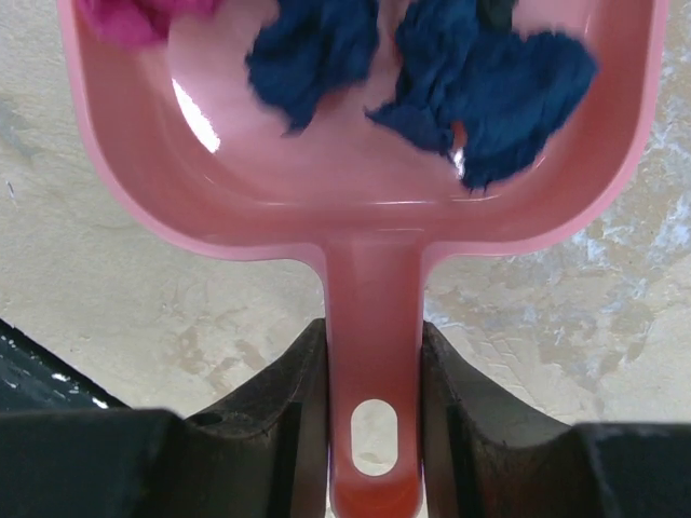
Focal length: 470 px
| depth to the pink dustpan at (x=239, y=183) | 15.3 centimeters. |
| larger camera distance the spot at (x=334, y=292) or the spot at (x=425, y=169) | The spot at (x=425, y=169). |
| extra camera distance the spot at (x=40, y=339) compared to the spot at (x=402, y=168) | 5.7 centimeters. |
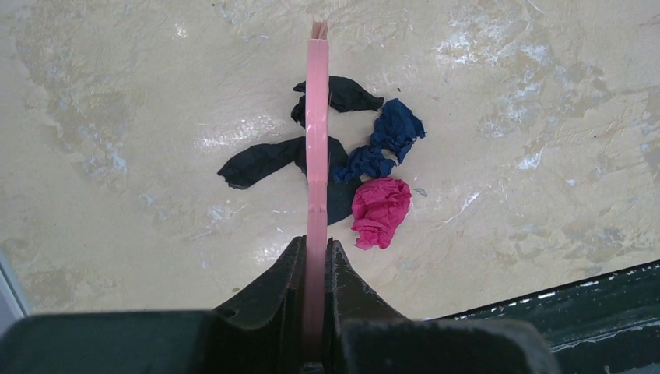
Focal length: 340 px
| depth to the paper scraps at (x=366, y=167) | 31.0 centimeters. |
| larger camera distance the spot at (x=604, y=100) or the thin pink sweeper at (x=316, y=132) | The spot at (x=604, y=100). |
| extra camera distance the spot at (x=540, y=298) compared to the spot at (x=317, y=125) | 20.6 centimeters. |
